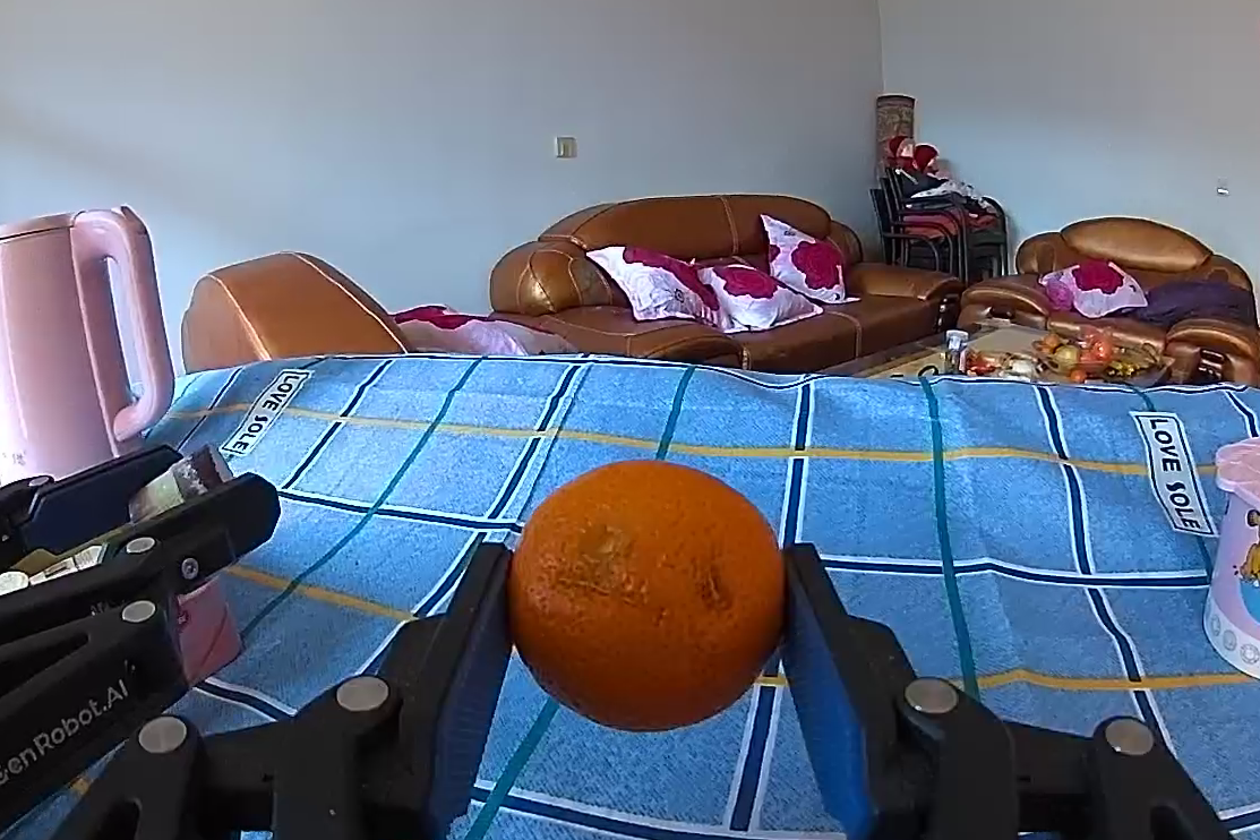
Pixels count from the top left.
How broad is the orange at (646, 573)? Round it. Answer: Looks like 4 cm.
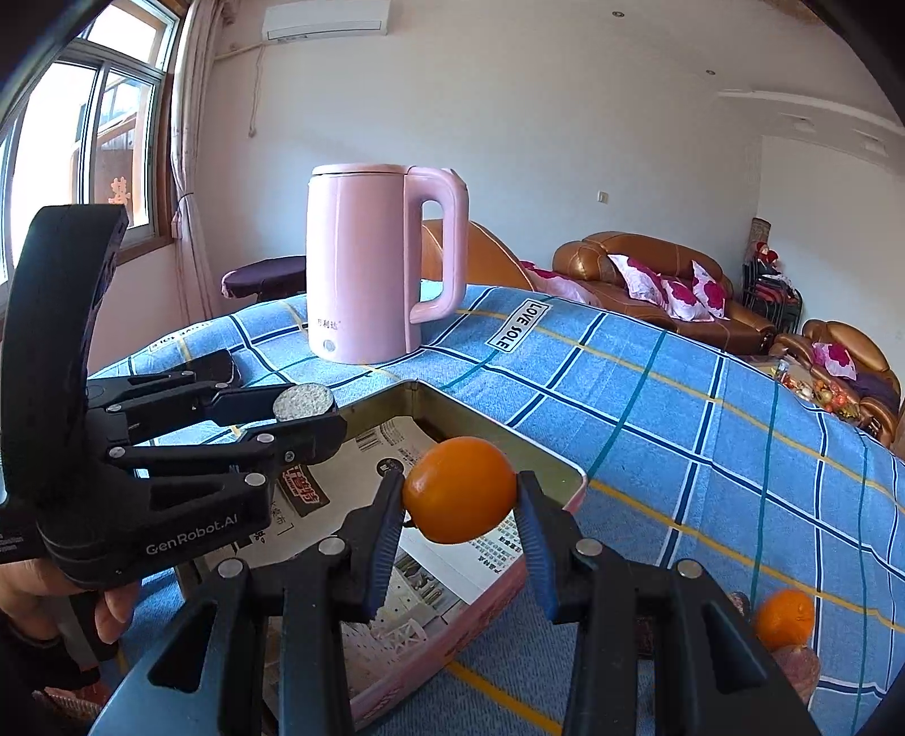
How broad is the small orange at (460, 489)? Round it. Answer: Looks like 4 cm.
